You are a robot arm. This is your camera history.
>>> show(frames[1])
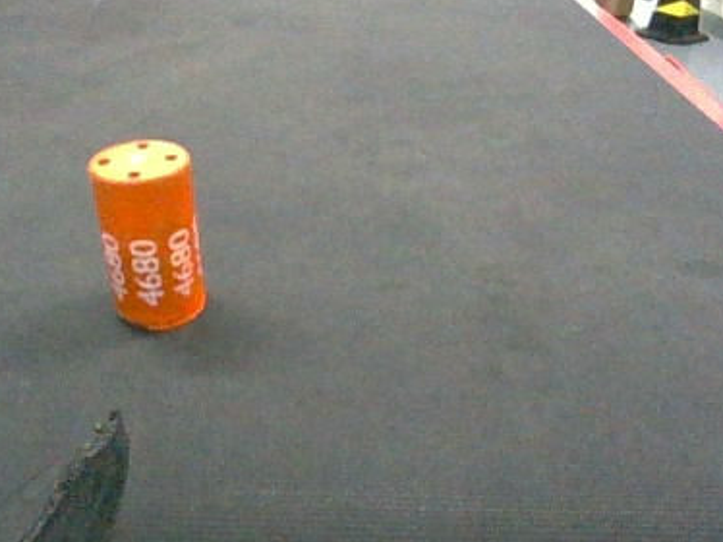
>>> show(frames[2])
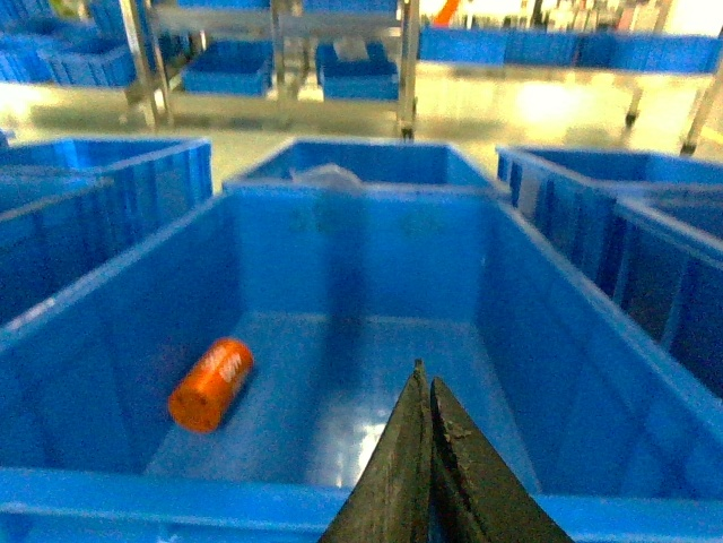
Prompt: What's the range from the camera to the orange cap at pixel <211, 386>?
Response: Around 37.5 centimeters.

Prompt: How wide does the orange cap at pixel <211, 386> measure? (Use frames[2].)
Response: Around 4.6 centimeters.

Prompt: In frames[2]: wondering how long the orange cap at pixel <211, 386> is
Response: Around 9.0 centimeters.

